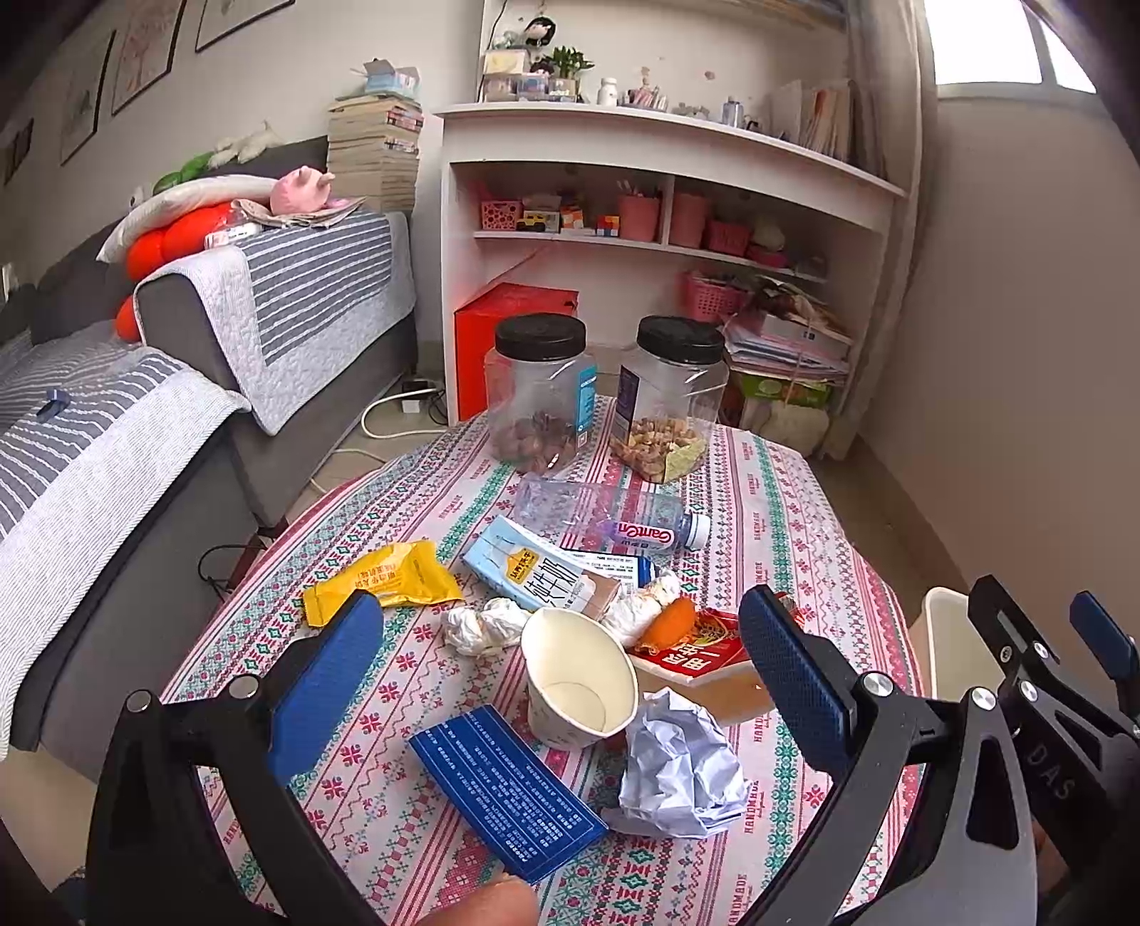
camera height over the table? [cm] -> around 28.9 cm
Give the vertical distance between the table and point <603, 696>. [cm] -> around 7.1 cm
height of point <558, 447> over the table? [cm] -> around 3.2 cm
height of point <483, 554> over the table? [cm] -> around 3.5 cm
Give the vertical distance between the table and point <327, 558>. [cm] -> around 0.0 cm
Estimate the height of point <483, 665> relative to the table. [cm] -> around 0.0 cm
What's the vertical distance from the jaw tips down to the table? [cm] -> around 18.5 cm
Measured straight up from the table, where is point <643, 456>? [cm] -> around 2.4 cm
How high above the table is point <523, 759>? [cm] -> around 3.9 cm
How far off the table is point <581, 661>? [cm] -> around 7.1 cm
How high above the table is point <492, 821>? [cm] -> around 4.0 cm
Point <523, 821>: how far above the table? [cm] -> around 4.0 cm
